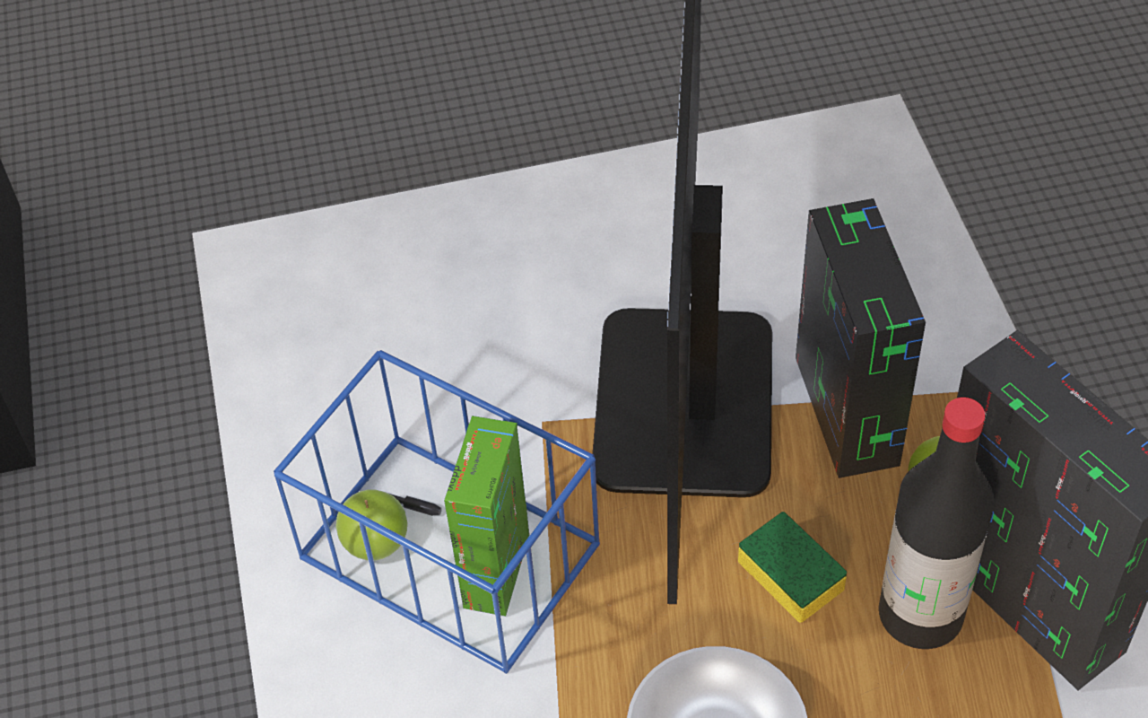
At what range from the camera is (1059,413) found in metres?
1.420

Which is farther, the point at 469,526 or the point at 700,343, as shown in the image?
the point at 700,343

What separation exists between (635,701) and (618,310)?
448mm

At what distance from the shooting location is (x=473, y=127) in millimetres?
2963

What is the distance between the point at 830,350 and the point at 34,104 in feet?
6.040

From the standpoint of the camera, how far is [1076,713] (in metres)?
1.558

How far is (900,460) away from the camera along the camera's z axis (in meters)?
1.711

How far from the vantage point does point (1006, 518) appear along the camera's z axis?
1518 millimetres

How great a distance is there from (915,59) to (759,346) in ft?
4.478

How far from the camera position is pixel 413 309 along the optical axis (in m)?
1.864

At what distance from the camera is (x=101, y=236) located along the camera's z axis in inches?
112.23

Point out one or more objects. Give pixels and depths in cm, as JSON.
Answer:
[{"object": "box", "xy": [1059, 510], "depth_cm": 144.3}, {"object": "plug", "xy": [419, 505], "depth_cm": 170.1}]

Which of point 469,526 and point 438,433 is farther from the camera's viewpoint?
point 438,433

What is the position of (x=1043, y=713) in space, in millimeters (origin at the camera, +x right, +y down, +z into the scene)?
(403, 303, 1559)

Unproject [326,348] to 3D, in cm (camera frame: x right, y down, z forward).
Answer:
(-25.1, -1.0, 183.7)

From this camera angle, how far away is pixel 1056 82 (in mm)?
2973

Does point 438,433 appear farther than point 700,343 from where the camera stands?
Yes

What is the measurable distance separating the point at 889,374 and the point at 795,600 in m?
0.215
